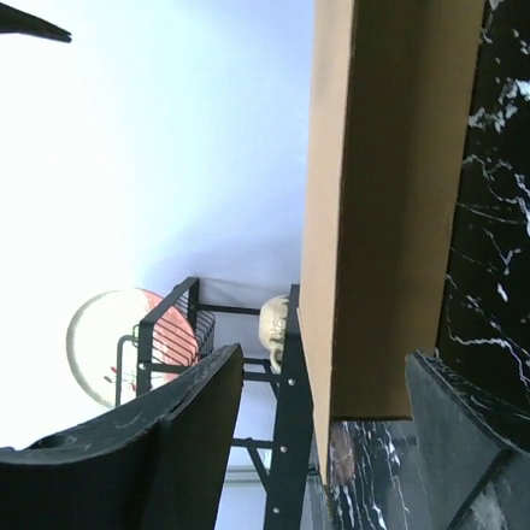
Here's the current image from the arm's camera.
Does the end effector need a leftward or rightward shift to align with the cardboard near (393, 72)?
right
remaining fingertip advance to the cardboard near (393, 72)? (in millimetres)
124
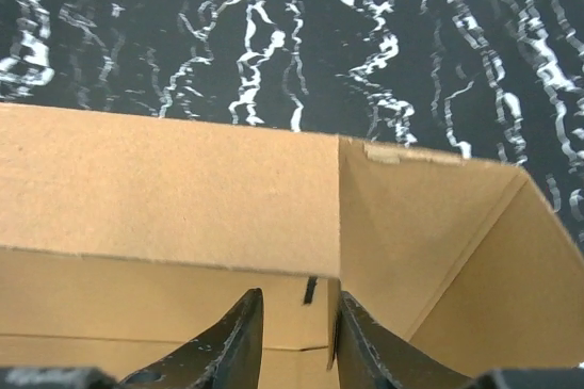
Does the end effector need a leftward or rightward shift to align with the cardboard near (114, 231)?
left
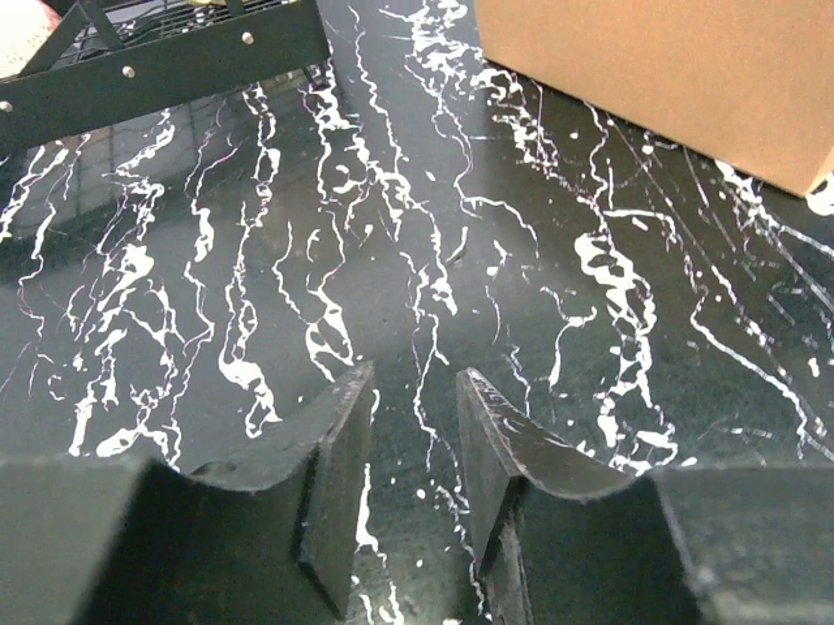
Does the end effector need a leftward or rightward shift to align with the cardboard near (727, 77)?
right
